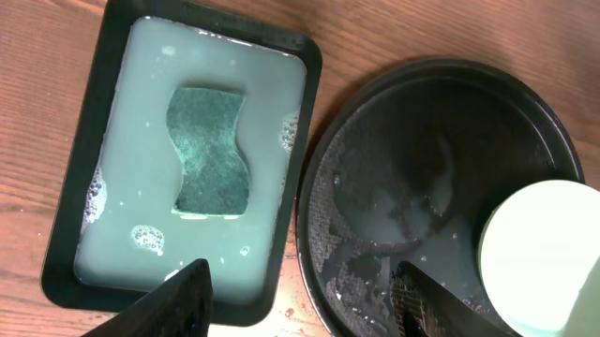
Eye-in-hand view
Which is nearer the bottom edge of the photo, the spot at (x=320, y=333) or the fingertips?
The spot at (x=320, y=333).
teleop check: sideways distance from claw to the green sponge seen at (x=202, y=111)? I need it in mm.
92 millimeters to the left.
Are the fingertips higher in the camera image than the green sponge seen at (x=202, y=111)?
No.
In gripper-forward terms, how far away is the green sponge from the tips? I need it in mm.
207 millimeters.
